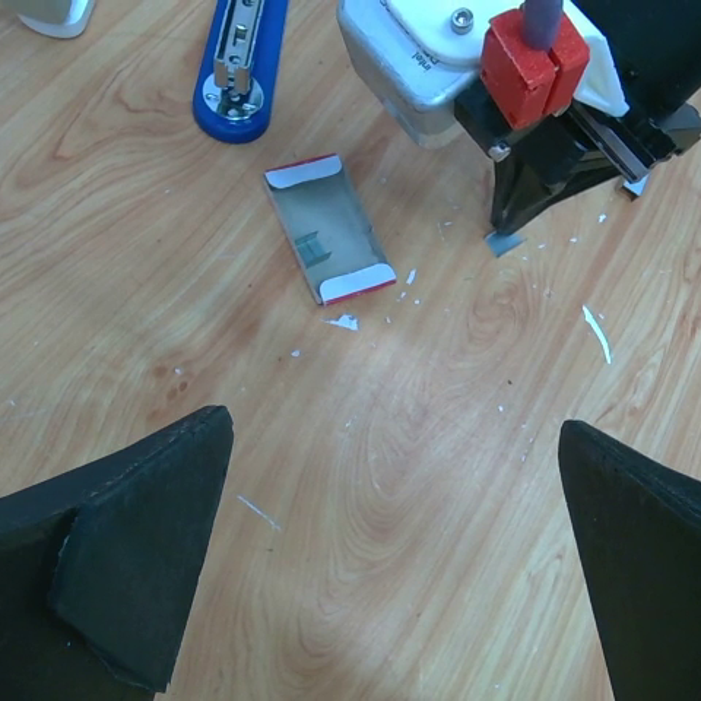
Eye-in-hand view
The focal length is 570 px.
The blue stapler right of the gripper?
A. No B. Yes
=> A
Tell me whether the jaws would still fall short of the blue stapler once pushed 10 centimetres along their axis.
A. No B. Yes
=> B
